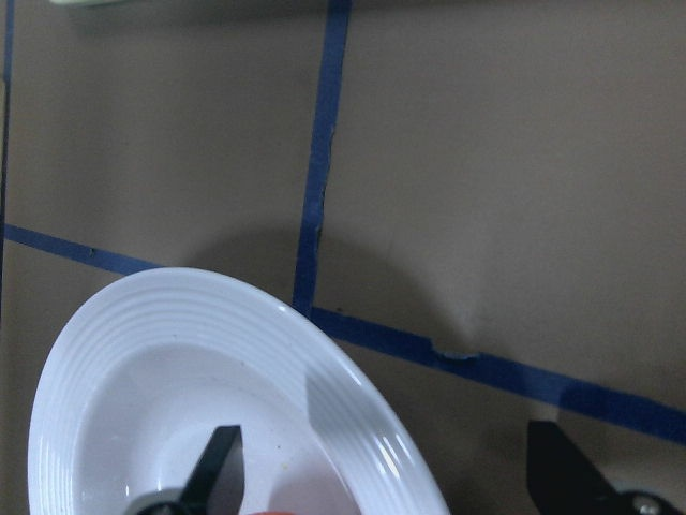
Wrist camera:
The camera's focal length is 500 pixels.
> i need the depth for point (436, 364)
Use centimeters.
Roughly 16.4 centimeters
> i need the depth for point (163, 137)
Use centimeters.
Roughly 22.9 centimeters
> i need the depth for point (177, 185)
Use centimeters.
Roughly 22.6 centimeters
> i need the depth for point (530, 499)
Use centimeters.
Roughly 15.0 centimeters
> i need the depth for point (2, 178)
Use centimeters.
Roughly 30.7 centimeters
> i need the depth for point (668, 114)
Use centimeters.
Roughly 12.8 centimeters
